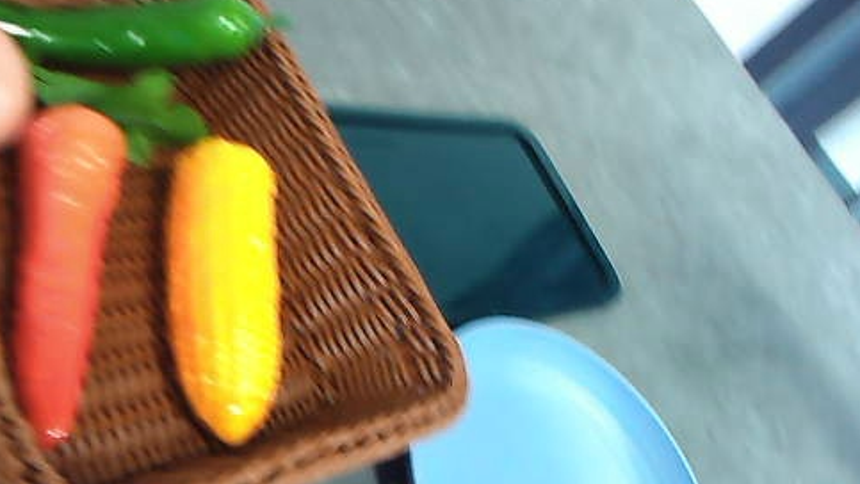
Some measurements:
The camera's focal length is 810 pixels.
* **the brown wicker basket at (344, 333) distance from viewpoint:** 15in
* **camera-to-carrot at (59, 280) distance:** 12in
* **camera range to the orange-yellow corn at (223, 290):** 12in
* **the green chili pepper at (129, 31) depth (from camera):** 15in
